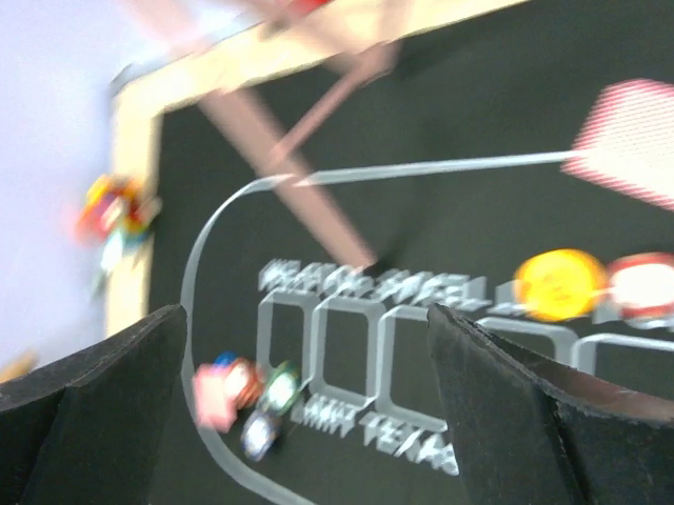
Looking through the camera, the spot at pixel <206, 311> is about 0.584 metres away.
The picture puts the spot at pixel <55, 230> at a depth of 0.721 metres.
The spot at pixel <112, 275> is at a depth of 0.745 metres.
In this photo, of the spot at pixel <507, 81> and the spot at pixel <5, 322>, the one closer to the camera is the spot at pixel <507, 81>.
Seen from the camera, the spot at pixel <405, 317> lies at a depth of 0.411 metres.
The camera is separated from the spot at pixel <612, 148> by 0.324 metres.
